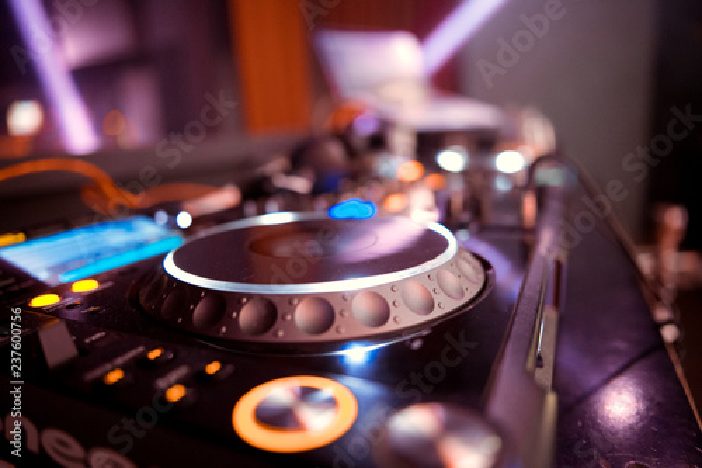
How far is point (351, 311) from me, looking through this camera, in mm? 332 millimetres
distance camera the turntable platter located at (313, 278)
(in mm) 351 millimetres
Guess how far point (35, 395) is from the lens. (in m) 0.301 metres
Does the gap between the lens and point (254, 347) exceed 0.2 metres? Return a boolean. true
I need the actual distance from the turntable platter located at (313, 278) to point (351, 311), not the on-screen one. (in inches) 1.3 inches
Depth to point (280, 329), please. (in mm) 324 millimetres
